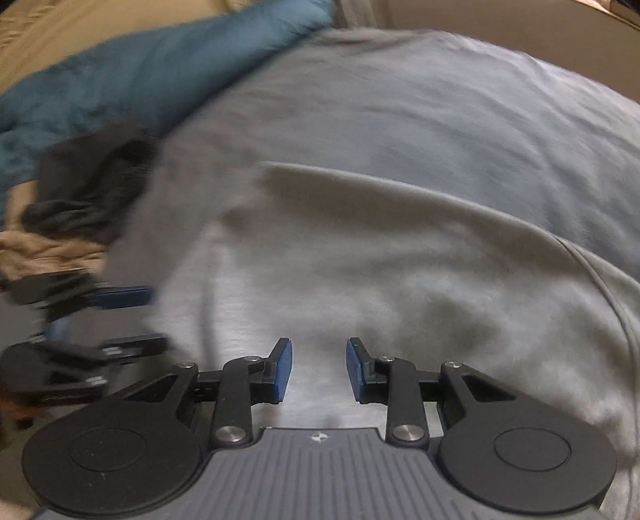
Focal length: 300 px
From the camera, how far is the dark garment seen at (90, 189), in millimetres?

411 millimetres.

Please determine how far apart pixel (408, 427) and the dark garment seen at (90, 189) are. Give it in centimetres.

57.2 centimetres.

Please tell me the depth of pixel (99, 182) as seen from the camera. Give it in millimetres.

419 millimetres.

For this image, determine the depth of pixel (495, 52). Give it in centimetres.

43.2 centimetres.

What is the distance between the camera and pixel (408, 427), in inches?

2.3 inches.

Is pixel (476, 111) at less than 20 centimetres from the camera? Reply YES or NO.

NO.

